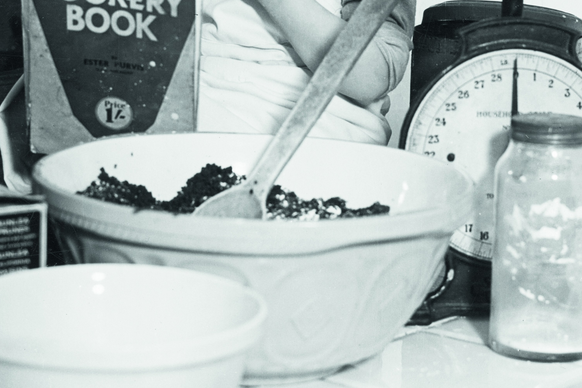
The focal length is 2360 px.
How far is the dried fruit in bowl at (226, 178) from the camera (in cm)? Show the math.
Endpoints: (79, 191), (389, 211)
Actual size ~ 22.7 cm
Size in pixels = sqrt((389 - 79)**2 + (211 - 191)**2) = 311 px
Distance = focal length * actual size / size in pixels = 2360 * 22.7 / 311 = 172.3 cm
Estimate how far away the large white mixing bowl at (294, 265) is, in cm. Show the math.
Endpoints: (32, 177), (472, 202)
Actual size ~ 30.2 cm
Size in pixels = sqrt((472 - 32)**2 + (202 - 177)**2) = 441 px
Distance = focal length * actual size / size in pixels = 2360 * 30.2 / 441 = 161.6 cm
